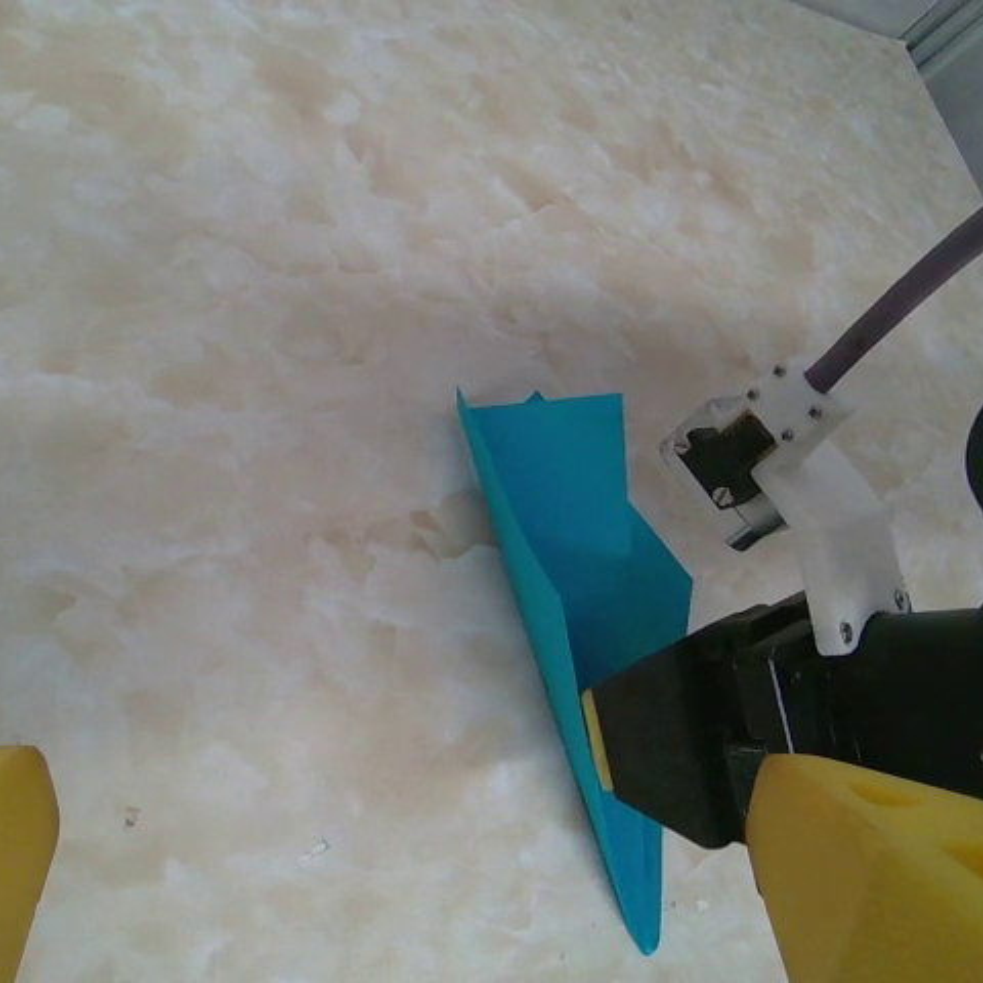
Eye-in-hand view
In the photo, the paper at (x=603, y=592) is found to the right of the gripper.
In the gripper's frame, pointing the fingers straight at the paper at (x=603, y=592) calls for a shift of 77 mm right and 97 mm down.
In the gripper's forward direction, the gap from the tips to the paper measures 194 mm.
